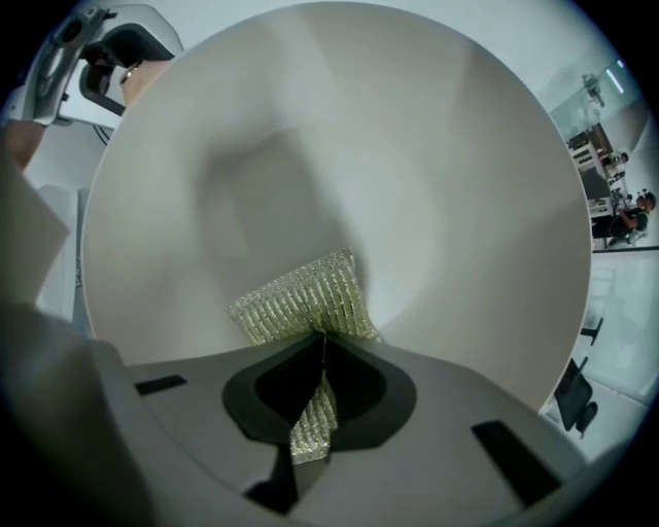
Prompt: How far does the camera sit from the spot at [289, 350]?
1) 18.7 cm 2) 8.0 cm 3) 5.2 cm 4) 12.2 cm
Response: 2

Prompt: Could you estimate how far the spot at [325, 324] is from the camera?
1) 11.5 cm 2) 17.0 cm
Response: 1

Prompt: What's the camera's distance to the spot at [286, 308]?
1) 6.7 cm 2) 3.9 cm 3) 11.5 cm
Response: 3

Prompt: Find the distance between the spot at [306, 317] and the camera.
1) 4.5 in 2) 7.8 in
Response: 1

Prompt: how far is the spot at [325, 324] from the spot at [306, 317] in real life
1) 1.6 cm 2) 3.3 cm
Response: 1

